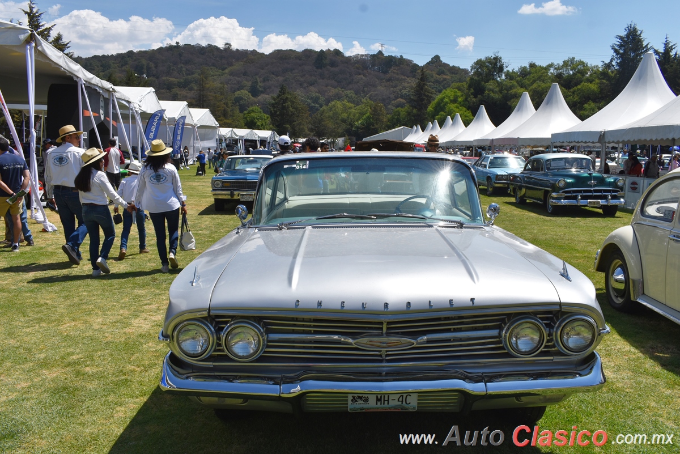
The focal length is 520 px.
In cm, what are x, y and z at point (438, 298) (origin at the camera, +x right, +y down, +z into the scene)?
(48, 35, 253)

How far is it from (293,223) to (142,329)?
2364 millimetres

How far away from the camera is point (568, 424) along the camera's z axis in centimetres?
341

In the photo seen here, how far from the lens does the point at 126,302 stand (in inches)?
241

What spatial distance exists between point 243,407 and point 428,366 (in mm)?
975

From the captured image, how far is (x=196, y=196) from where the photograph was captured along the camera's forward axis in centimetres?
1920

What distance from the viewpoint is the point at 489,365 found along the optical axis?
2646mm

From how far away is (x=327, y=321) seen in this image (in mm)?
2607

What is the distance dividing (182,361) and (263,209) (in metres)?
1.64

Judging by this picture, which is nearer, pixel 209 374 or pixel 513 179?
pixel 209 374

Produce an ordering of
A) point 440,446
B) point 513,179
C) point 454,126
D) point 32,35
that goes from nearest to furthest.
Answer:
point 440,446 < point 32,35 < point 513,179 < point 454,126

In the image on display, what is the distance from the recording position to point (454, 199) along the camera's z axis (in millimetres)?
4086

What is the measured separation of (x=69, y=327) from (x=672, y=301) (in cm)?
578

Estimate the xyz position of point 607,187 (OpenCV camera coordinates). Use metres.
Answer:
(7.62, -1.11, 14.72)

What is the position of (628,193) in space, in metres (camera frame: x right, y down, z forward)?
(9.40, -1.09, 16.88)

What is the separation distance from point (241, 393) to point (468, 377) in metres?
1.13

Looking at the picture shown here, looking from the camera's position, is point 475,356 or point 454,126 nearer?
point 475,356

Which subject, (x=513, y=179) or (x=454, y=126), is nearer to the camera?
(x=513, y=179)

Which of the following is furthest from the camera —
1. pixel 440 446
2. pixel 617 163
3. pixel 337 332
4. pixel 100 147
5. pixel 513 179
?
pixel 617 163

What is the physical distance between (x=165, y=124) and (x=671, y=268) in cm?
3496

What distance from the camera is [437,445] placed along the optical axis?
316 centimetres

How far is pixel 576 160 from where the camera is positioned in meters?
16.2

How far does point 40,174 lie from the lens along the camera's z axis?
18.6 m
